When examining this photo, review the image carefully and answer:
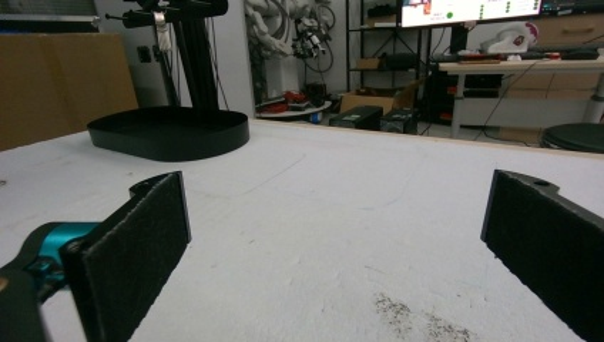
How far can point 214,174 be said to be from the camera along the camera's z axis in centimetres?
34.7

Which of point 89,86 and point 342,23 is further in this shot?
point 342,23

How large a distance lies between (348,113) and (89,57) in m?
1.46

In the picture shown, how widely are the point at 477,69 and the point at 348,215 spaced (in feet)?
3.88

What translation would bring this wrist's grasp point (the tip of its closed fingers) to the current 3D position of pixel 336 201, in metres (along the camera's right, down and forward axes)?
(0.022, 0.021, 0.159)

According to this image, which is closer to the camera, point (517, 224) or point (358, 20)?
point (517, 224)

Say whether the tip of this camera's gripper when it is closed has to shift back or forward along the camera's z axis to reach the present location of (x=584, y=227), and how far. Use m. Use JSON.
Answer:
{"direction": "back", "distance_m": 0.050}

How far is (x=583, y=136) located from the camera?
3.006 ft

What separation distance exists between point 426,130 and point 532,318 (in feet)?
7.61

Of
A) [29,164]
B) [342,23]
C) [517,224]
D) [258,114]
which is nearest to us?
[517,224]

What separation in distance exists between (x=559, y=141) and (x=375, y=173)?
0.91 m

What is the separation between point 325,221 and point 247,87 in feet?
7.51

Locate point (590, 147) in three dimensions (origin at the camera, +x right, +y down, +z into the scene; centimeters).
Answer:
(78.4, -6.3, 83.5)

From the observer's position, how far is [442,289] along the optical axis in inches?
6.76

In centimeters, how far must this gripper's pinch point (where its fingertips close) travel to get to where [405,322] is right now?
9.1

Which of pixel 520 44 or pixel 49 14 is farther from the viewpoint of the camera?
pixel 49 14

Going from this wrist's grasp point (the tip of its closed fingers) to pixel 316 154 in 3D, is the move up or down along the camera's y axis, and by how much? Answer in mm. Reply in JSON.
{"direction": "up", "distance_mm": 26}

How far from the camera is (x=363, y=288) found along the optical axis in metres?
0.18

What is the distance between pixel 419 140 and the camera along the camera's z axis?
40.0 cm

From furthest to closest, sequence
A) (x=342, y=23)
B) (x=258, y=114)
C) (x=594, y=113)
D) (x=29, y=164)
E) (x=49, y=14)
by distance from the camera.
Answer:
(x=342, y=23) → (x=258, y=114) → (x=49, y=14) → (x=594, y=113) → (x=29, y=164)

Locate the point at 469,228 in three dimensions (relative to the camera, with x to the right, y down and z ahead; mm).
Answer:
(121, 42, 222)

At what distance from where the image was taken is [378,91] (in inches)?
102.68

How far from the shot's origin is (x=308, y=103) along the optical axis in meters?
2.99

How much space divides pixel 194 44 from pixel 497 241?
51.9 centimetres

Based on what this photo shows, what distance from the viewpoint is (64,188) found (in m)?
0.34

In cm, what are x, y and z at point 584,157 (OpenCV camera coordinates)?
(29.4, -1.4, 31.9)

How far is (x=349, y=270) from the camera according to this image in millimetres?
192
